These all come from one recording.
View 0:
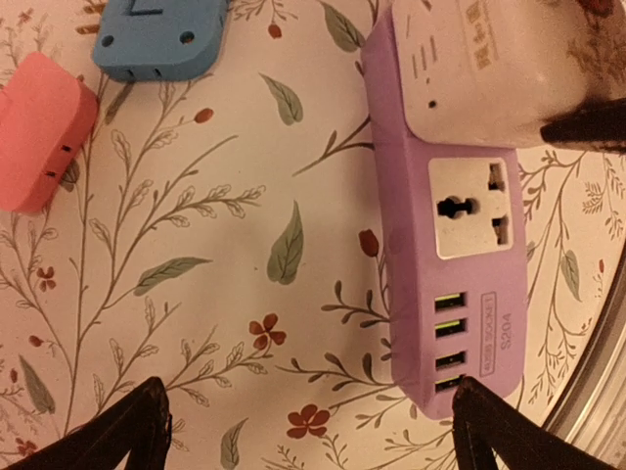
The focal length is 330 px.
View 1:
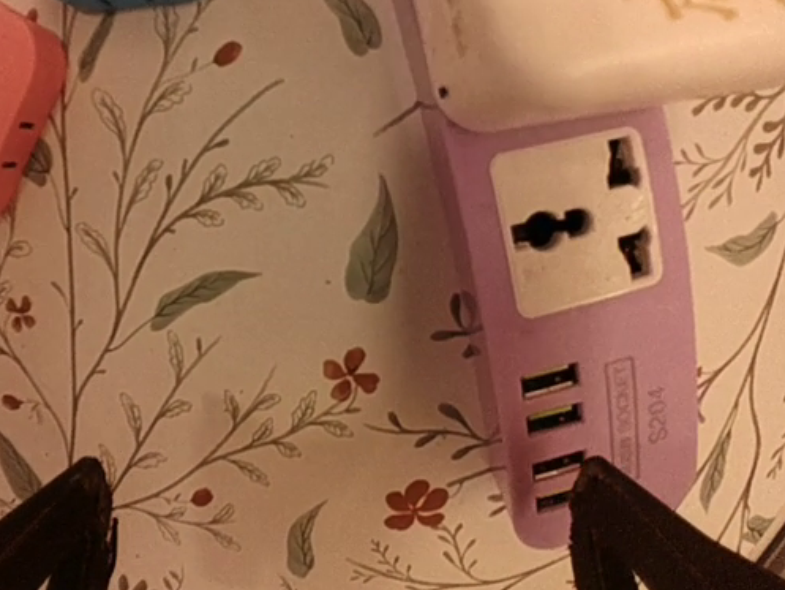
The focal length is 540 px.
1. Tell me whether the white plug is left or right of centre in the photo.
right
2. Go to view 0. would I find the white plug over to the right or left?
right
